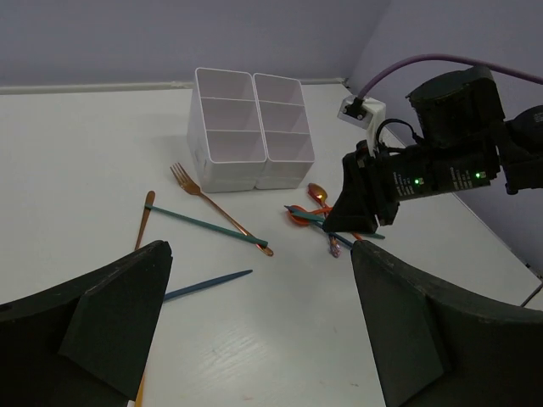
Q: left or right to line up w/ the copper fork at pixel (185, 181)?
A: left
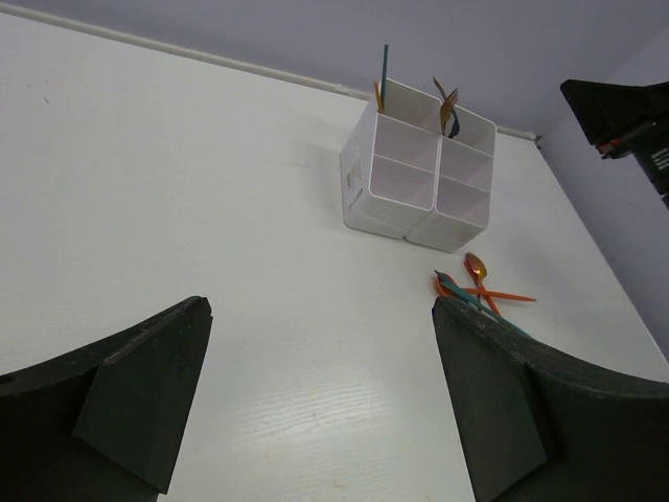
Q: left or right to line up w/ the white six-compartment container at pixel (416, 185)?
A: right
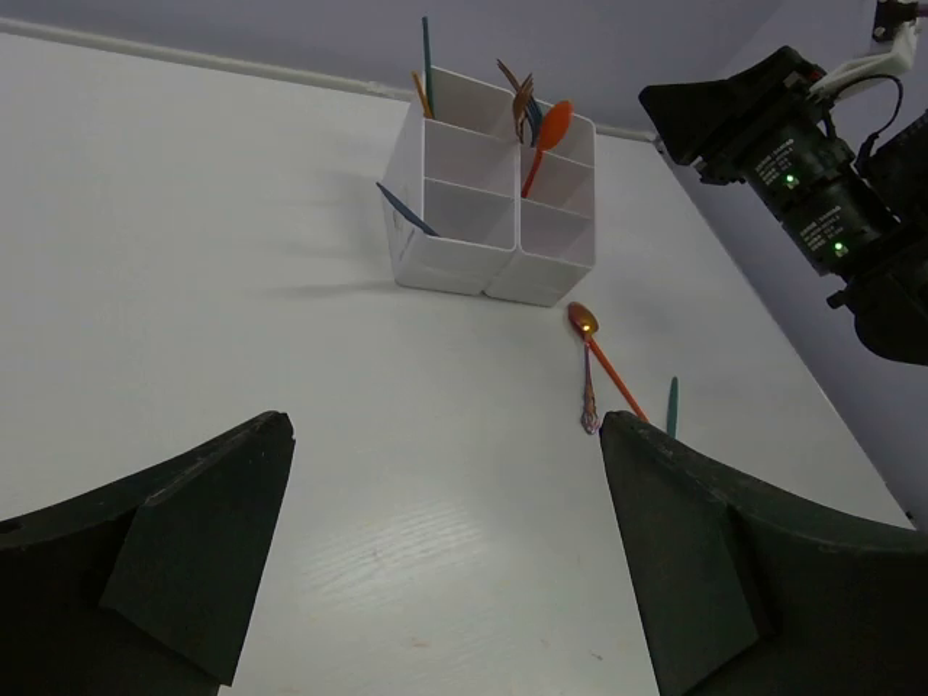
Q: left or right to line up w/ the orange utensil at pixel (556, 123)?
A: right
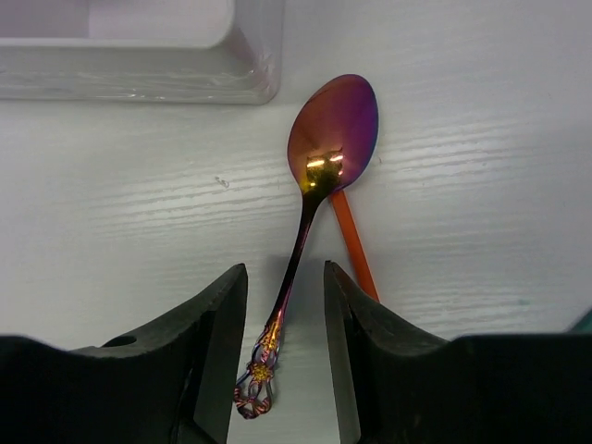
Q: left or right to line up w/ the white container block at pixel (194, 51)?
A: left
